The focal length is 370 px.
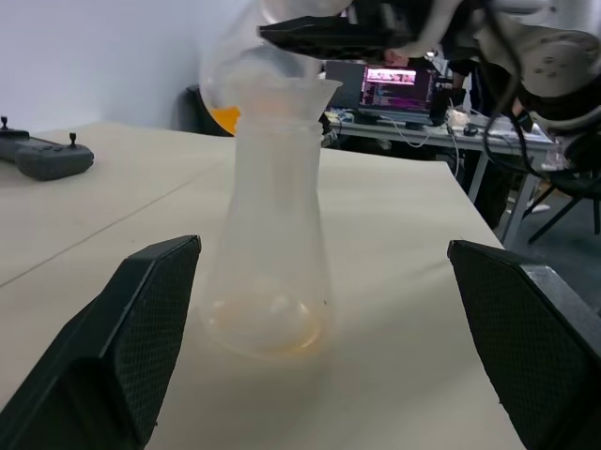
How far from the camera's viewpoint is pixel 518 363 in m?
0.07

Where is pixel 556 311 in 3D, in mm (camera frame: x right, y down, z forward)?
(44, 15, 62)

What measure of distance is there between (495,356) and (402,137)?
3.547 feet

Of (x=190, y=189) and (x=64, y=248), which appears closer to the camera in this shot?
(x=64, y=248)

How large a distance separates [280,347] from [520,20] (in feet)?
0.83

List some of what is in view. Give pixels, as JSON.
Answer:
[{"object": "orange liquid", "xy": [226, 118]}, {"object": "small clear funnel", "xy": [282, 94]}]

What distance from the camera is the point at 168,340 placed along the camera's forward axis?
0.08m

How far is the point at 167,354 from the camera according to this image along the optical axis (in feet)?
0.25

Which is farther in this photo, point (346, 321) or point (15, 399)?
point (346, 321)

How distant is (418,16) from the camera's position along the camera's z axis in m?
0.21

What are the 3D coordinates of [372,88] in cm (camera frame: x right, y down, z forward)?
(23.4, -44.6, 118.9)

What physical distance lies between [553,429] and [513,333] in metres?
0.02

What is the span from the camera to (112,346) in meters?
0.06

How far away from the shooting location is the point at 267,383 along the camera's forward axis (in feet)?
0.64

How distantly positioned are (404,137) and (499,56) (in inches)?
34.20

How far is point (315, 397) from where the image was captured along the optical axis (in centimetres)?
19.1

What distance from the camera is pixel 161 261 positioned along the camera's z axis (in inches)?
2.96

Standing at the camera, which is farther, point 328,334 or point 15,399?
point 328,334
